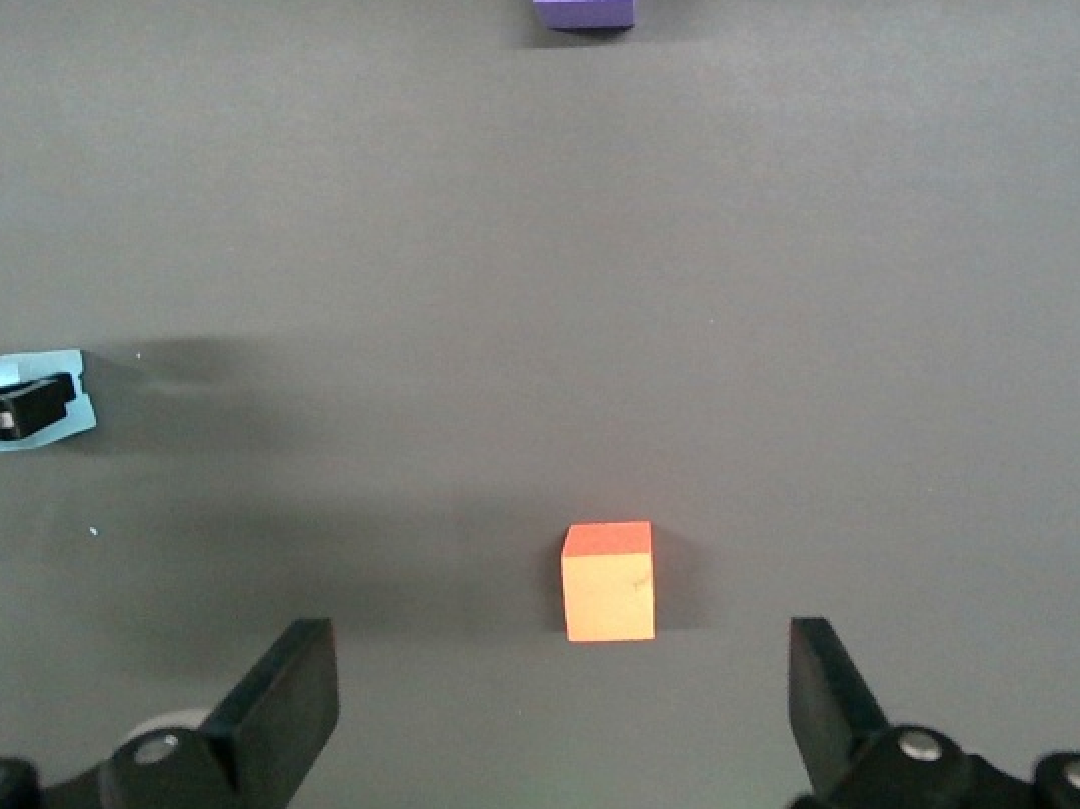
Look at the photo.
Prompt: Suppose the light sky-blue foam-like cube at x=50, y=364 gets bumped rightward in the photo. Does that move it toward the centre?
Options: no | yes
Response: yes

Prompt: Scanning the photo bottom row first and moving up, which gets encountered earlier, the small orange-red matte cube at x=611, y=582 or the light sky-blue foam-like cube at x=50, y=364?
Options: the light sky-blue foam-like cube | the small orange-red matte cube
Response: the small orange-red matte cube

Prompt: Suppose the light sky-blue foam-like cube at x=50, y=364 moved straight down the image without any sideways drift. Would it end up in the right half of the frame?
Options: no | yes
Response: no

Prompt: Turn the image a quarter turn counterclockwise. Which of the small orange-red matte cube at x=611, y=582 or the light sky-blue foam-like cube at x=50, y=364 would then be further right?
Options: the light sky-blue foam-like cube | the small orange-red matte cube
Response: the small orange-red matte cube

